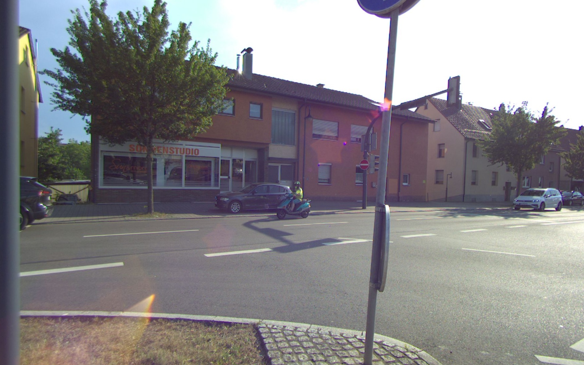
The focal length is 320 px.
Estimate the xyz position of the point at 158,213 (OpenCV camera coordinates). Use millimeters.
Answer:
(-5559, 1254, 13327)

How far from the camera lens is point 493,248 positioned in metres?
7.82

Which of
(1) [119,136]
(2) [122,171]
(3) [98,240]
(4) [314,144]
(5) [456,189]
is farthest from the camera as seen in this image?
(5) [456,189]

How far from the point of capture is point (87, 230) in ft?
29.5

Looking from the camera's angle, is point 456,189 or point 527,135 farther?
point 456,189

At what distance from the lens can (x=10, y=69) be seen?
168 centimetres

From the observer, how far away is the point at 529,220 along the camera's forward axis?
14.4 m

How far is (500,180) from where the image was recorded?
3418cm

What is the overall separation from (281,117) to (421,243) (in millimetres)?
15526

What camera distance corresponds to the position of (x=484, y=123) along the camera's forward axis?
3514cm

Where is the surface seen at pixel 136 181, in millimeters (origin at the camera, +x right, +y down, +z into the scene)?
(-8422, -64, 17325)

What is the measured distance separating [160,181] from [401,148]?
64.3 feet

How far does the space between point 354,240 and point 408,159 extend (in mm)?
21724

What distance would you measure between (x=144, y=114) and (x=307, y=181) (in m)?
12.6

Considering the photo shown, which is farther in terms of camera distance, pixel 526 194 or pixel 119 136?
pixel 526 194

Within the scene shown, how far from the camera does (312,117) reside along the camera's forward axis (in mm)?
23063

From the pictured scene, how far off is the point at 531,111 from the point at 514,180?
9.40m

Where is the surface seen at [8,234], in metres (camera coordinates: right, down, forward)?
(-7.28, 1.27, 8.17)

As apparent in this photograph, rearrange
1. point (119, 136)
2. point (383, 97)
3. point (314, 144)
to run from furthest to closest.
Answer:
1. point (314, 144)
2. point (119, 136)
3. point (383, 97)

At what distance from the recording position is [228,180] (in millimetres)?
21000

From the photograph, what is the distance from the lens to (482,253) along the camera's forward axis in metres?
7.18

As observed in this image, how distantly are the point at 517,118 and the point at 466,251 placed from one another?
25493 millimetres

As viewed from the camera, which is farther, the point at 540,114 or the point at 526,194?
the point at 540,114
